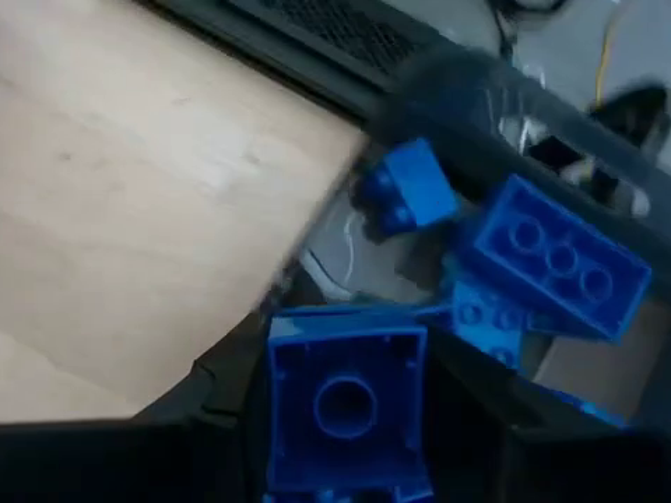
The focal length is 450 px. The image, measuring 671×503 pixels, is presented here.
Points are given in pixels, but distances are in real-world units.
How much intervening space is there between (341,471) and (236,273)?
140 millimetres

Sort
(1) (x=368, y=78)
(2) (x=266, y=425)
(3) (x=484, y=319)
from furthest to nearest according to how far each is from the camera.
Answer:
(1) (x=368, y=78)
(3) (x=484, y=319)
(2) (x=266, y=425)

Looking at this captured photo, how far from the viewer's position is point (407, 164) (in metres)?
0.188

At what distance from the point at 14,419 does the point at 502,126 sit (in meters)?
0.241

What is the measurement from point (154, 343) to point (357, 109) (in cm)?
14.2

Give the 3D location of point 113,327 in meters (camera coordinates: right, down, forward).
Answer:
(-0.100, 0.035, 0.197)

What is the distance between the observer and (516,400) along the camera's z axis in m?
0.067

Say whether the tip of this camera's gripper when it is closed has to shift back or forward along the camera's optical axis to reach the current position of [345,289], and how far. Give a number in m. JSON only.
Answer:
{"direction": "forward", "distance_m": 0.093}

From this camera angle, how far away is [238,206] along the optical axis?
212 millimetres

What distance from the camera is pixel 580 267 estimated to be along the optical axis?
184mm

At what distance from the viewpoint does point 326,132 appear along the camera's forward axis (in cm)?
22.2

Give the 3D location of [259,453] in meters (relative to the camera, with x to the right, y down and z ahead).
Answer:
(-0.012, 0.032, 0.070)

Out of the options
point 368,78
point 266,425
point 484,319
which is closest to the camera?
point 266,425

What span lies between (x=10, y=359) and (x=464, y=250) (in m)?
0.199

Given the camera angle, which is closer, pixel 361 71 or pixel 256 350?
pixel 256 350

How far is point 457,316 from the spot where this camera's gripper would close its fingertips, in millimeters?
84

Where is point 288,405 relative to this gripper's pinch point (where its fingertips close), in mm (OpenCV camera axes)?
(-12, 9, -27)

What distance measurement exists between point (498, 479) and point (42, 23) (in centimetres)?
25.3

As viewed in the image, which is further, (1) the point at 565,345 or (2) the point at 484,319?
(1) the point at 565,345

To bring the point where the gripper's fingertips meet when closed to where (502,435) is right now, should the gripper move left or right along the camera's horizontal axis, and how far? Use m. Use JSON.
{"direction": "right", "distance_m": 0.020}

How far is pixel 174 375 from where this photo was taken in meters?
0.200

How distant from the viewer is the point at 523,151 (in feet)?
0.613

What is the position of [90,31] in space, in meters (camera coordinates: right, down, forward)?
(-0.116, -0.104, 0.205)

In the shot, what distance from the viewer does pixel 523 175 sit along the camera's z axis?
0.185 m

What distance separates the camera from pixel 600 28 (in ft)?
0.803

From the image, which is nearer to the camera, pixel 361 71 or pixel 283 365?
pixel 283 365

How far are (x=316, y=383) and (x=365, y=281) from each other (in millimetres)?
122
